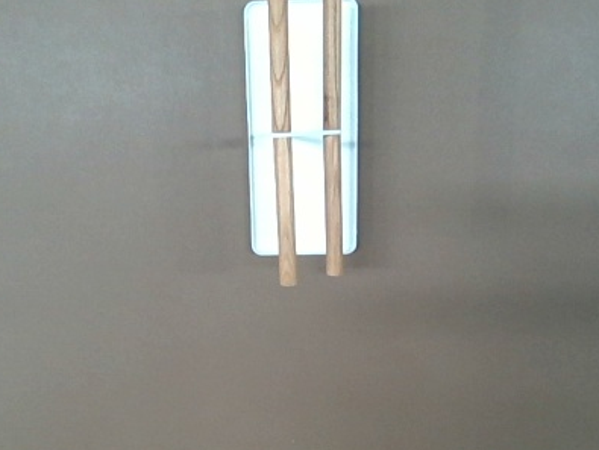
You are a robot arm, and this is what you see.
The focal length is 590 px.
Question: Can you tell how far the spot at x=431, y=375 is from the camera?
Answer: Its depth is about 62.8 cm.

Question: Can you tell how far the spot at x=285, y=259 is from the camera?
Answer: Its depth is about 47.7 cm.

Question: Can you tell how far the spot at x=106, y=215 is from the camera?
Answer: Its depth is about 60.6 cm.

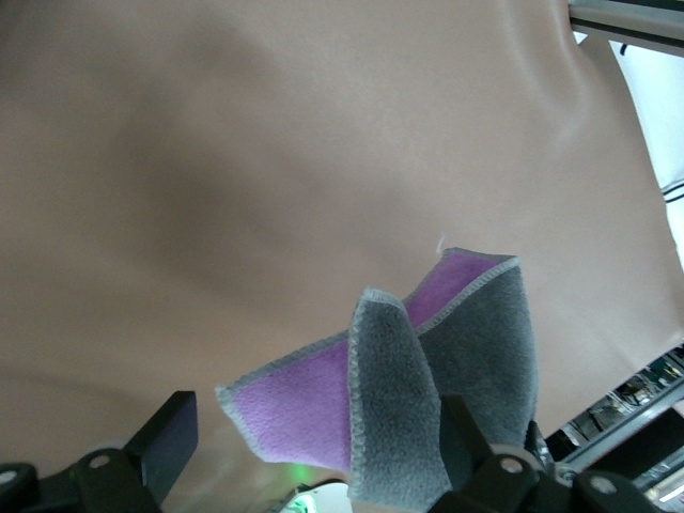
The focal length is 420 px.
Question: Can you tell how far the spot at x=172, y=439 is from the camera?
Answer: Its depth is about 13.1 cm.

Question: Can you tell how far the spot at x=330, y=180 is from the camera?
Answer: Its depth is about 52.3 cm.

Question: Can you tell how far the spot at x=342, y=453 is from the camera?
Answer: Its depth is about 18.4 cm.

